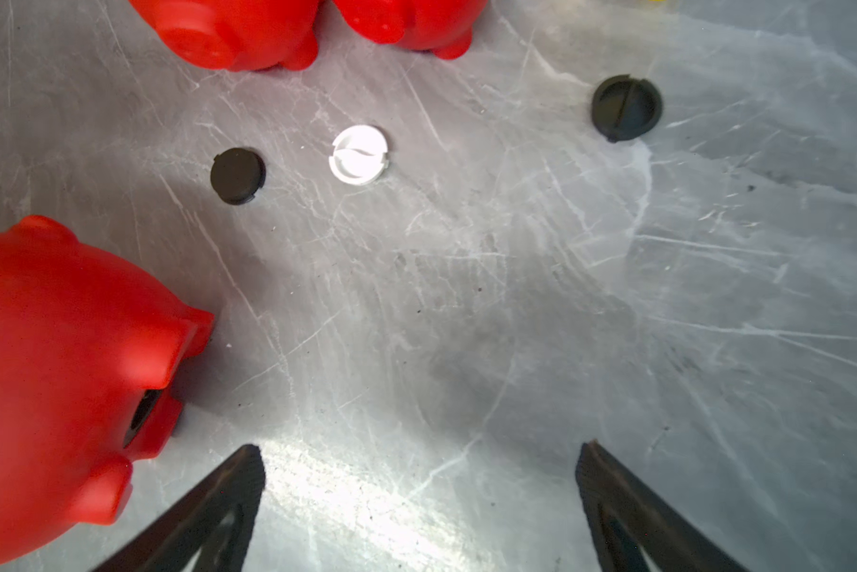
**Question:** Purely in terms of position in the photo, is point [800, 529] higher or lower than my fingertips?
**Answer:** lower

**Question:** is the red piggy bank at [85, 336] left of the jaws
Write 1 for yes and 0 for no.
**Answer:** 1

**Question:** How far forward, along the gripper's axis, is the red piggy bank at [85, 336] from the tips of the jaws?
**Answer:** 4 centimeters

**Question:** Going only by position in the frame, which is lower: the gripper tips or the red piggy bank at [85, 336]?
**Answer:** the gripper tips

